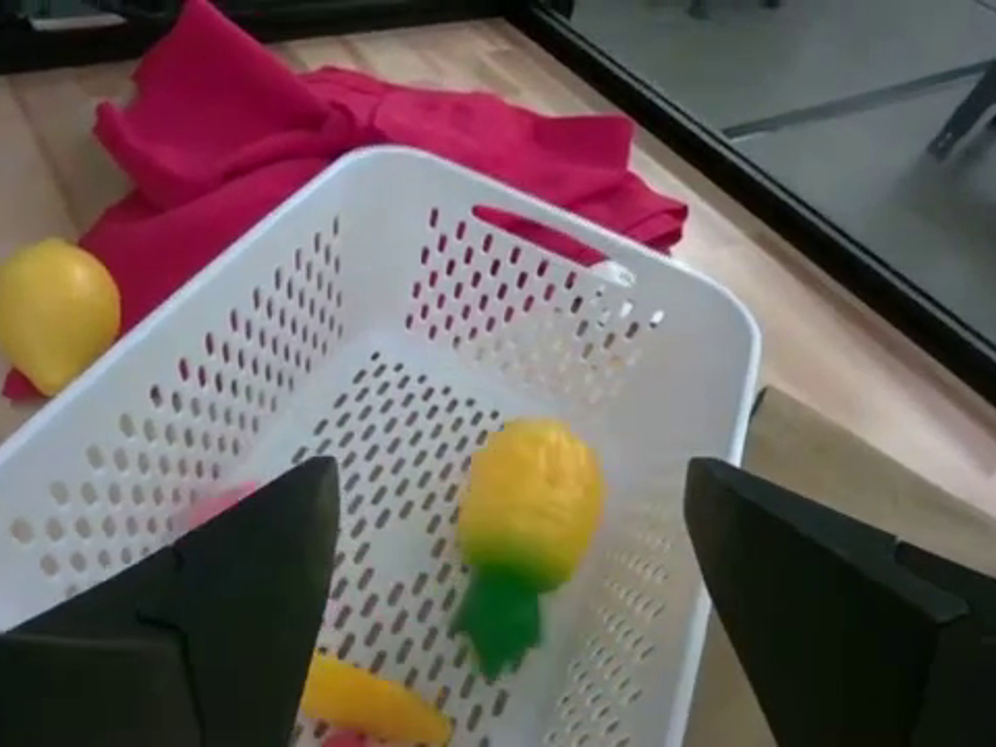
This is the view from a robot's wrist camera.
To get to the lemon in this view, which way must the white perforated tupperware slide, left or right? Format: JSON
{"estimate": "left"}
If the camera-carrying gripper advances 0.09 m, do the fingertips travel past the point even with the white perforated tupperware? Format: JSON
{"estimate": false}
